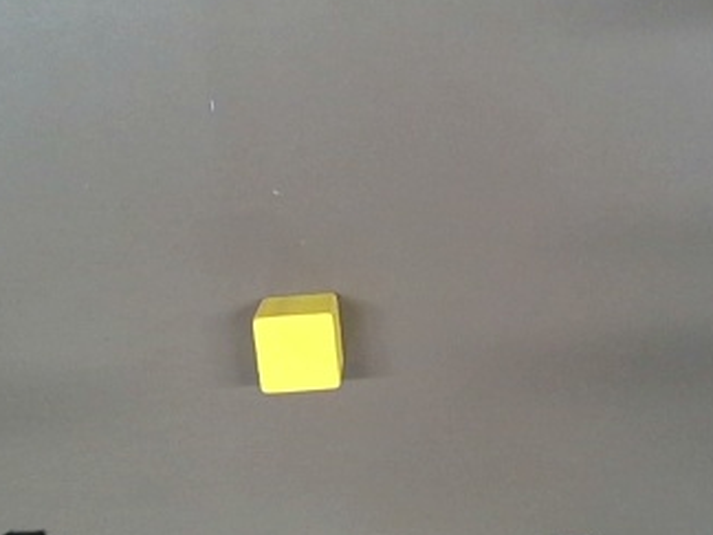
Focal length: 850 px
Comparing how far the point at (256, 474) and the yellow block seen at (300, 344) are from the camera, the nearer is the yellow block seen at (300, 344).
The point at (238, 406) sits fifty-eight centimetres from the camera.
The point at (586, 333) lies at a distance from the yellow block seen at (300, 344) of about nineteen centimetres.
